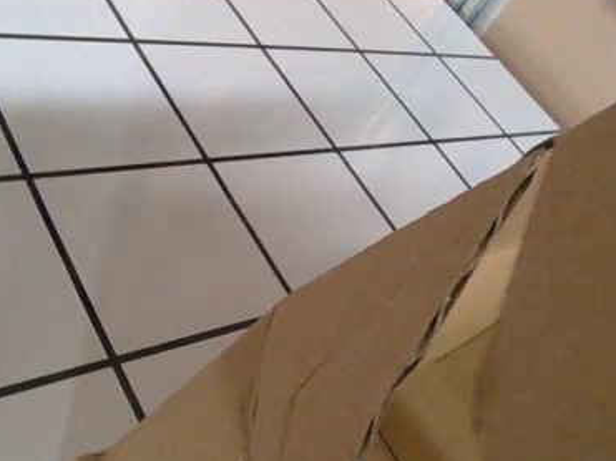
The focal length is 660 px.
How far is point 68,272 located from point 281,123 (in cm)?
18.9

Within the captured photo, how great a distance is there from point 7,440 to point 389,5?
523 mm

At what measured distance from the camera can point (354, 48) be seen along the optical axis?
0.533 metres

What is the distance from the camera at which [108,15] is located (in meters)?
0.404

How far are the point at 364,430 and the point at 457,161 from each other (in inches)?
17.25

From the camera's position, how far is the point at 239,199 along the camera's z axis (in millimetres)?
351

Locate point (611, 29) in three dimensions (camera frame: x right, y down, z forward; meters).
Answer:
(0.273, -0.181, 0.630)

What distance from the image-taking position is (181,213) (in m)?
0.324

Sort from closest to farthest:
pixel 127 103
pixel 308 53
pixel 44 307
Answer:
pixel 44 307 → pixel 127 103 → pixel 308 53

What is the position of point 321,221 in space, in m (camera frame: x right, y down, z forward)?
(0.007, -0.005, 0.372)

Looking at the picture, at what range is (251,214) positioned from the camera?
347 mm

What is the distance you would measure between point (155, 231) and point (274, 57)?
0.203 m

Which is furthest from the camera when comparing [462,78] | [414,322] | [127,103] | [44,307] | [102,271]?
[462,78]

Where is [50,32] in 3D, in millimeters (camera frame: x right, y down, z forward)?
(-144, -111, 367)

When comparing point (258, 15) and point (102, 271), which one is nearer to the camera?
point (102, 271)

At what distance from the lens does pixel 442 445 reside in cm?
26.4

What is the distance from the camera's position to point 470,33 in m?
0.675

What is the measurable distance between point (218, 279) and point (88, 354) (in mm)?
77

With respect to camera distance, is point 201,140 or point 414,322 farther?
point 201,140

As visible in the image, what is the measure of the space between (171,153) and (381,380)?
0.962ft

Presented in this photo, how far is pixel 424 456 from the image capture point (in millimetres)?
268

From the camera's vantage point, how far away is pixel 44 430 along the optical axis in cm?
22.0

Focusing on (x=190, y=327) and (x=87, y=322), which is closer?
(x=87, y=322)
